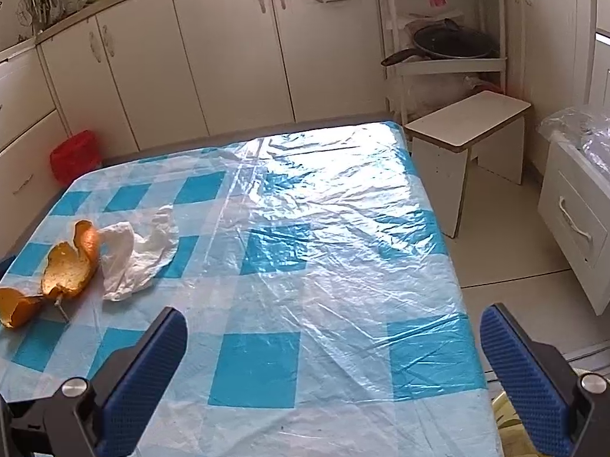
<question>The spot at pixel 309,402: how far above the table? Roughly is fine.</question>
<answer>0 cm</answer>
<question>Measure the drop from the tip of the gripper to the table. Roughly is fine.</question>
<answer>9 cm</answer>
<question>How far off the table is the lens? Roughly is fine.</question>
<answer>19 cm</answer>
